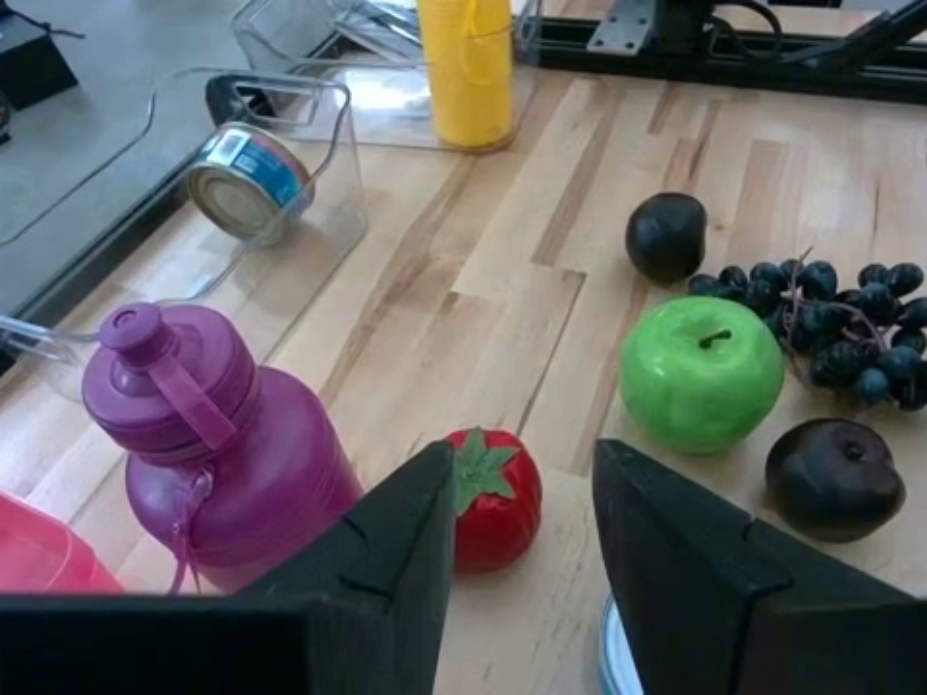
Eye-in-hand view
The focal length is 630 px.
If pixel size alone were used to judge real size, would that method overestimate or underestimate the green apple relative to the purple bottle at column 240, row 473? Return JSON.
=> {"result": "underestimate"}
Counting pixel columns from the left edge, does the green apple come before the middle column? Return JSON.
=> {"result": "no"}
Which of the green apple or the purple bottle at column 240, row 473 could a straight wire from the camera reach using the shorter length? Return JSON.
=> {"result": "the purple bottle"}
Rotate the picture 90 degrees anticlockwise: which edge, bottom or top, is the purple bottle at column 240, row 473 now closer to? Return JSON.
=> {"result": "bottom"}
To swap the green apple and the red fruit at column 497, row 472, which way should someone at the camera slide the green apple, right or left? Return JSON.
=> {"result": "left"}
If the robot collected items in top-down order as shown in the photo, which of the green apple or the purple bottle at column 240, row 473 would be collected earlier? Return JSON.
=> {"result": "the green apple"}
